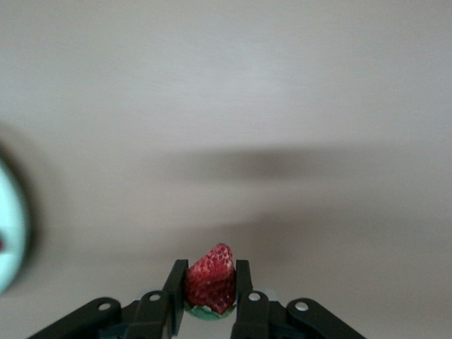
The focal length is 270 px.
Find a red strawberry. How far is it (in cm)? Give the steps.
Pixel: (210, 278)
Opposite edges: (210, 251), (210, 307)
Size in pixels = 307 - 251 = 56 px
Actual size ~ 2.8 cm
Distance = focal length * actual size / size in pixels = 270 * 2.8 / 56 = 13.5 cm
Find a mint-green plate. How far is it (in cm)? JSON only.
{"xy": [15, 233], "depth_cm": 26.5}
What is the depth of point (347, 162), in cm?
24.3
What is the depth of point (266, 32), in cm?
22.8
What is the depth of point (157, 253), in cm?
27.4
